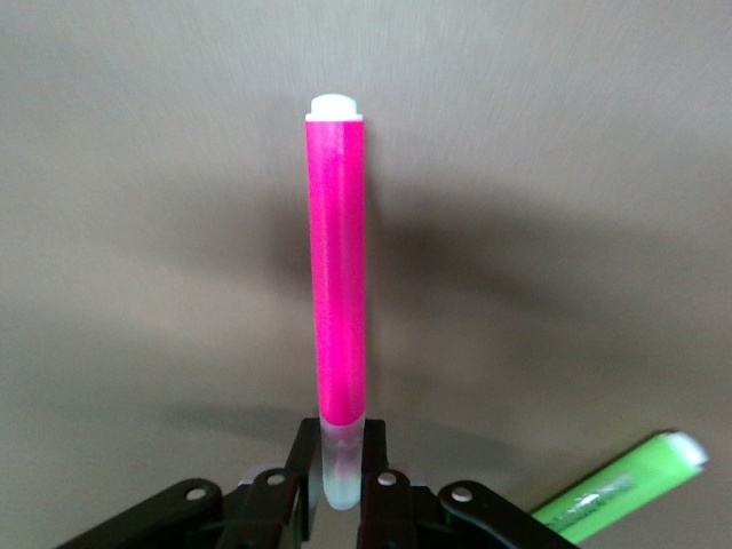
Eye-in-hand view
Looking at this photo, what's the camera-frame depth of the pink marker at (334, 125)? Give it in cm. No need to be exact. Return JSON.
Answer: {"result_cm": 11}
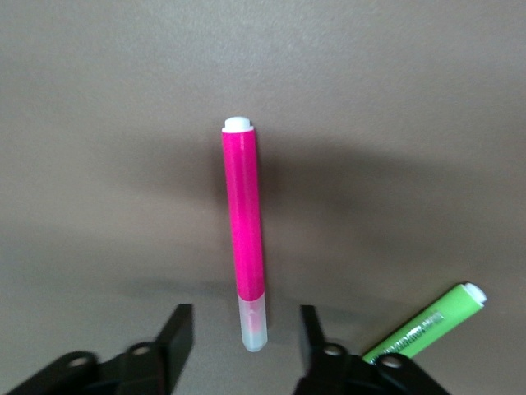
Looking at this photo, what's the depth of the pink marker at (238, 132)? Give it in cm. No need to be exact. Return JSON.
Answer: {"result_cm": 15}
